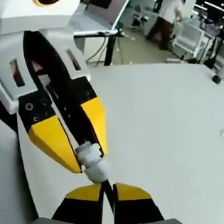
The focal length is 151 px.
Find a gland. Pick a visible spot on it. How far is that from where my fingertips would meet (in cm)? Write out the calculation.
Where the fingertips would meet: at (108, 179), depth ≈ 12.5 cm
Gland: at (90, 155), depth ≈ 11.0 cm
Forward = object depth - fingertip depth = 11.0 - 12.5 = -1.5 cm
Right of the fingertips ≈ -1.4 cm
Down from the fingertips ≈ -2.8 cm
Total distance = sqrt(forward^2 + right^2 + down^2) = sqrt((-1.5)^2 + (-1.4)^2 + (-2.8)^2) = 3.5 cm
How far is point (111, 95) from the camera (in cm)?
44.7
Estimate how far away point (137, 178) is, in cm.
27.5
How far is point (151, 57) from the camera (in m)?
2.60
